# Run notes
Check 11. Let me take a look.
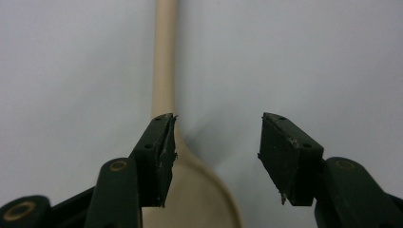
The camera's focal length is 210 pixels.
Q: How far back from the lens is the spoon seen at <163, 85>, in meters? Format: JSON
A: {"estimate_m": 0.132}
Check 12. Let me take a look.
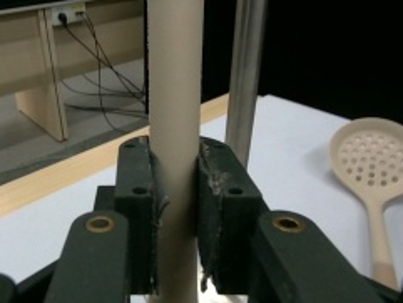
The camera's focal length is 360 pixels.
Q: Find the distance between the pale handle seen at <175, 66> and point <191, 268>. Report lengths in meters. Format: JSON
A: {"estimate_m": 0.053}
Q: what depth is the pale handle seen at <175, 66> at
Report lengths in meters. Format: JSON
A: {"estimate_m": 0.085}
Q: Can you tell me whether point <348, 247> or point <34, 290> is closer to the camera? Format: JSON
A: {"estimate": "point <34, 290>"}
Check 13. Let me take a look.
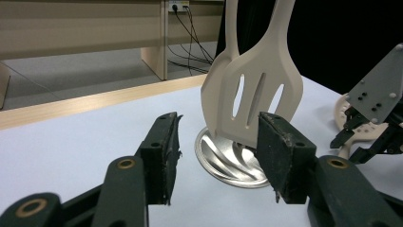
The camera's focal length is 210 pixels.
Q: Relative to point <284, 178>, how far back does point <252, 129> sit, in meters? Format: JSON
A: {"estimate_m": 0.129}
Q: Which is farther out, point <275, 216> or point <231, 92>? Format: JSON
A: {"estimate": "point <275, 216>"}
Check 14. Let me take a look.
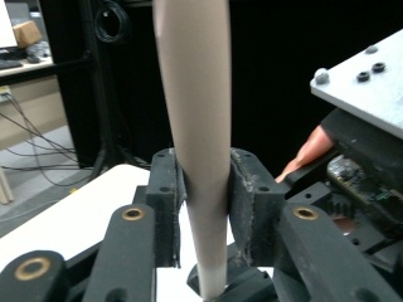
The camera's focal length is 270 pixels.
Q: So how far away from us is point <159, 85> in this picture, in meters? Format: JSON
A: {"estimate_m": 1.260}
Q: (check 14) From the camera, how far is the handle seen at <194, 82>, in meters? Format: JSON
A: {"estimate_m": 0.071}
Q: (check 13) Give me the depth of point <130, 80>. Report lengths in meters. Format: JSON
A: {"estimate_m": 1.709}
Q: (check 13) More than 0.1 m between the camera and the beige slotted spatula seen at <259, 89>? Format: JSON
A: {"estimate": true}
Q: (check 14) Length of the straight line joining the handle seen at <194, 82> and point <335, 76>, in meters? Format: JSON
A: {"estimate_m": 0.084}
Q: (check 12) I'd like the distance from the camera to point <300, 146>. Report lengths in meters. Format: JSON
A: {"estimate_m": 0.535}
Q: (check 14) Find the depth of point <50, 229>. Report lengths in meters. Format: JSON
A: {"estimate_m": 0.445}
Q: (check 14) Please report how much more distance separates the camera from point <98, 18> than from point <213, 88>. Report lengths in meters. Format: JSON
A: {"estimate_m": 1.039}
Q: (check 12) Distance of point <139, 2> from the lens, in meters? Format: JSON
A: {"estimate_m": 1.677}
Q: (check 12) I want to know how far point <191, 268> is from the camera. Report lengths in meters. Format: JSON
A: {"estimate_m": 0.098}
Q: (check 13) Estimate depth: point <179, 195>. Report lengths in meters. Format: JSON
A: {"estimate_m": 0.256}
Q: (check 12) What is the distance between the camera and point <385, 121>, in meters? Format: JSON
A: {"estimate_m": 0.475}
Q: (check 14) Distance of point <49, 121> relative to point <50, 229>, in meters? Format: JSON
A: {"estimate_m": 1.290}
